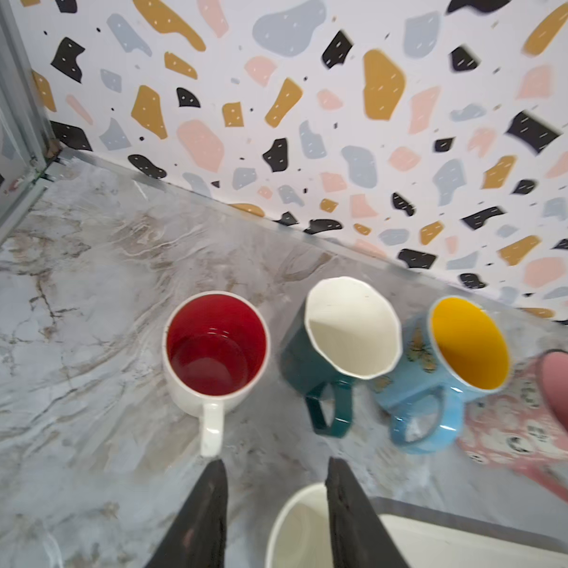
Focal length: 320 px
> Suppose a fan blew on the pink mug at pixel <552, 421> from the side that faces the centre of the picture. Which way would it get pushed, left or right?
right
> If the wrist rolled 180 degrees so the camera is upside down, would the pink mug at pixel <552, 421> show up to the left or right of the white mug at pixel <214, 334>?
left
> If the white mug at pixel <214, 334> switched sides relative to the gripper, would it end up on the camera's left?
no
